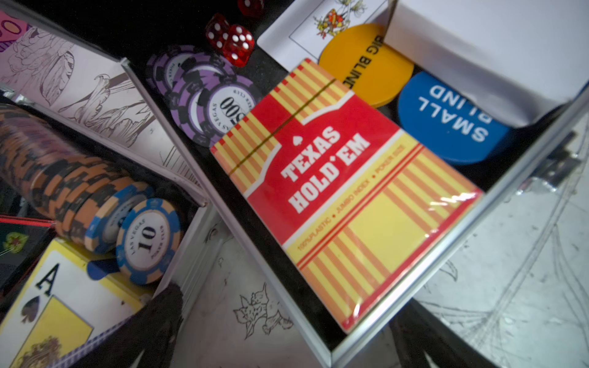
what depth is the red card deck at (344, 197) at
Around 2.9 inches.

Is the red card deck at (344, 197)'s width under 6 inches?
Yes.

